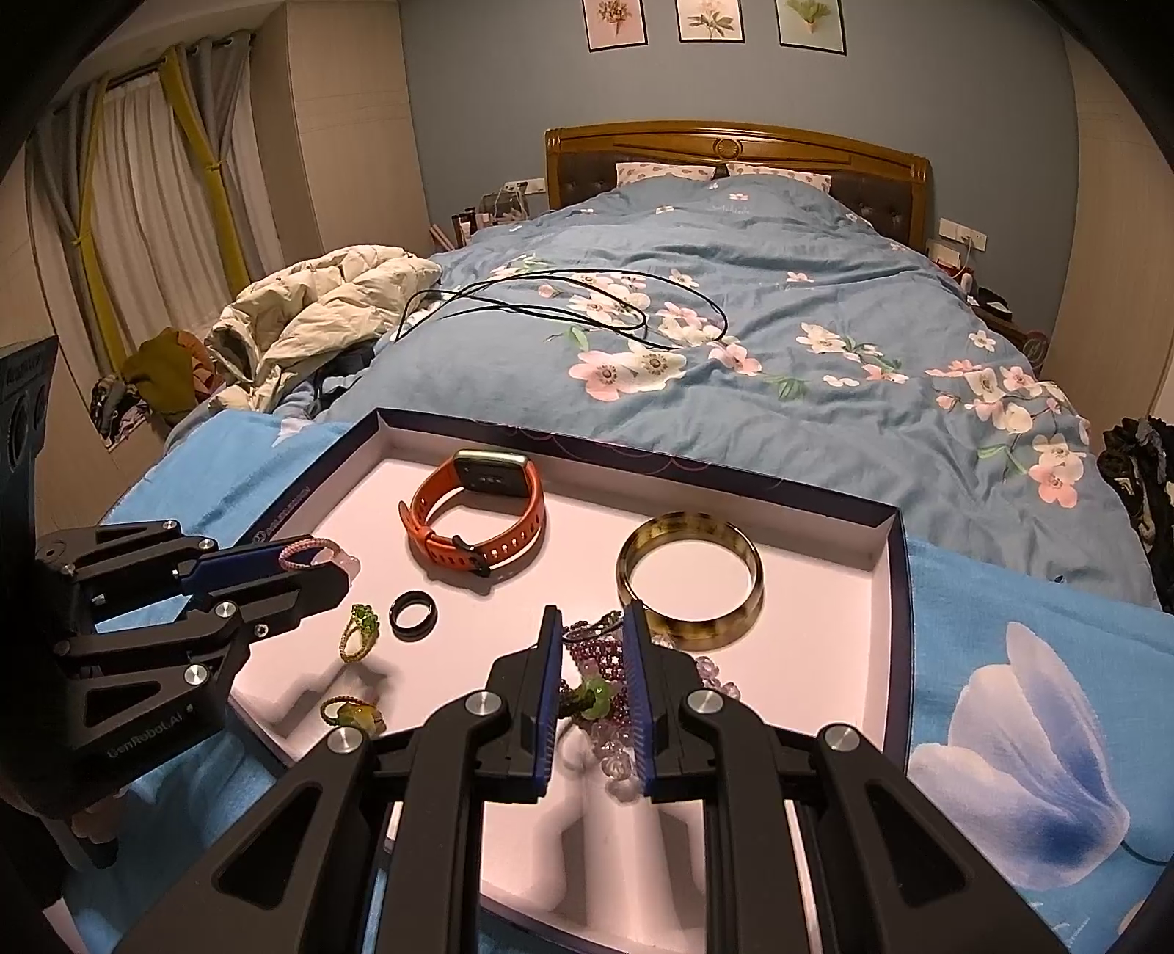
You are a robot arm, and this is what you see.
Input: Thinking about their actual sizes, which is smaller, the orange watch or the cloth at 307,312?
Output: orange watch
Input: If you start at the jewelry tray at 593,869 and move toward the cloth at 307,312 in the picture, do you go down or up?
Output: up
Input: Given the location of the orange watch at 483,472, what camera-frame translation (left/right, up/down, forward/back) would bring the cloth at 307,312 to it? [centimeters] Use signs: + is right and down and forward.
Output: 46.3, 34.1, -42.9
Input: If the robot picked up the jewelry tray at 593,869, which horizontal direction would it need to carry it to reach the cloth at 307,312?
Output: left
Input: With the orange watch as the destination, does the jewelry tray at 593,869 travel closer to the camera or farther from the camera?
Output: farther
